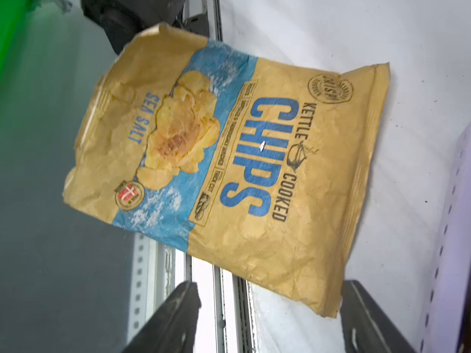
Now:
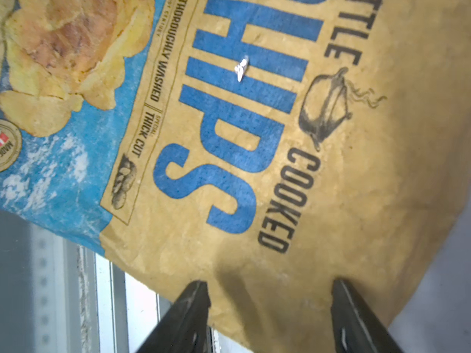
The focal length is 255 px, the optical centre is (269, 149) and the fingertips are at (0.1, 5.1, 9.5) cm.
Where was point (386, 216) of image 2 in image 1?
[327, 197]
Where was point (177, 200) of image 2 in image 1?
[232, 207]
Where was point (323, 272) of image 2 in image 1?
[303, 228]
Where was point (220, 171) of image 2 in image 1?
[254, 189]
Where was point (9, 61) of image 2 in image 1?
[146, 152]
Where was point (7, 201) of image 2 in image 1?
[135, 224]
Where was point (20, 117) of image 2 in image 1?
[145, 181]
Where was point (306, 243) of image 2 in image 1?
[294, 214]
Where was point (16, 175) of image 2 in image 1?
[141, 210]
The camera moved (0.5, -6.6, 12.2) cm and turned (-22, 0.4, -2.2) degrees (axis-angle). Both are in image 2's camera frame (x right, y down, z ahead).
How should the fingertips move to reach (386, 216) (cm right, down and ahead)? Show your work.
Same point in image 1: (327, 197)
Lens distortion: small
Corrected for the turn = (327, 197) rotated by (22, -0.4, 2.2) degrees = (325, 100)
Shift in y = 100 - 216 = -116 px
Pixels from centre = 100 - 149 = -49 px
Depth = (focal length × move down - pixels from centre × move ahead) / shift = (255 × (-6.6) - (-49) × 12.2) / (-116) = (-1683 - (-597.8)) / (-116) = -1085.2 / (-116) = 9.4 cm
Right of the camera ≈ 4.3 cm
Down from the camera ≈ 2.3 cm
From the fingertips = (right, down, depth) - fingertips = (4.3, 2.3, 9.4) - (0.1, 5.1, 9.5) = (4.2, -2.8, -0.1) cm
Between the fingers? no
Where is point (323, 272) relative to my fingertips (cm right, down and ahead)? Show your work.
Same point in image 1: (303, 228)
Lens distortion: small
Corrected for the turn = (303, 228) rotated by (22, -0.4, 2.2) degrees = (299, 129)
Shift in y = 129 - 272 = -143 px
Pixels from centre = 129 - 149 = -20 px
Depth = (focal length × move down - pixels from centre × move ahead) / shift = (255 × (-6.6) - (-20) × 12.2) / (-143) = (-1683 - (-244)) / (-143) = -1439 / (-143) = 10.1 cm
Right of the camera ≈ 2.2 cm
Down from the camera ≈ 4.6 cm
From the fingertips = (right, down, depth) - fingertips = (2.2, 4.6, 10.1) - (0.1, 5.1, 9.5) = (2.1, -0.5, 0.6) cm
Between the fingers? maybe
